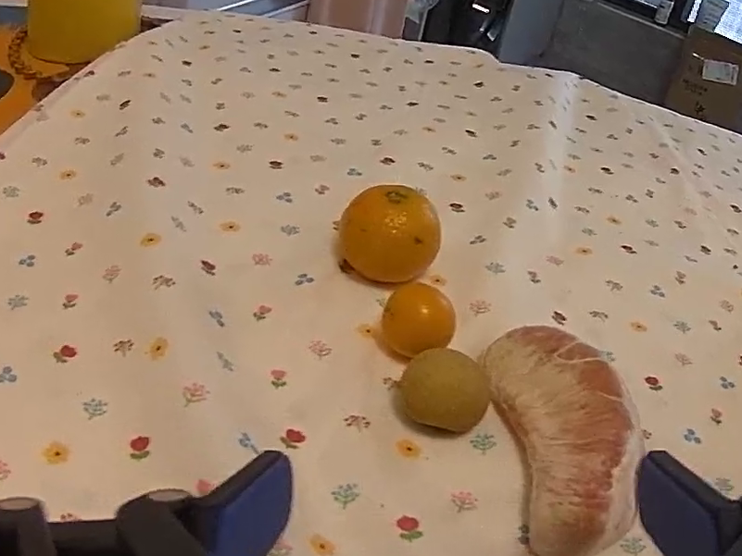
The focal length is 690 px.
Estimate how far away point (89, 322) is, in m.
0.21
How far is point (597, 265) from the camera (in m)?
0.32
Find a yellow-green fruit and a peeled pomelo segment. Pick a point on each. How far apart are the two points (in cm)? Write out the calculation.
Yellow-green fruit: pixel (441, 389), depth ≈ 20.6 cm
Peeled pomelo segment: pixel (570, 413), depth ≈ 21.5 cm
Offset across the image ≈ 4.1 cm
Depth offset = 21.5 − 20.6 = 0.9 cm
Distance = √(offset across the image² + depth offset²) = √(4.1² + 0.9²) = 4.2 cm
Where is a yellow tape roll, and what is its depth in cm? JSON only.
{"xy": [81, 4], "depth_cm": 34.8}
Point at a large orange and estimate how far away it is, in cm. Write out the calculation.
Location: (390, 226)
Edge pixels: (339, 233), (440, 233)
Size in the image = 440 − 339 = 101 px
Actual size ≈ 3.8 cm
Depth = focal length × actual size ÷ size in the image = 690 × 3.8 ÷ 101 = 26.0 cm
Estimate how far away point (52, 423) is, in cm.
17.5
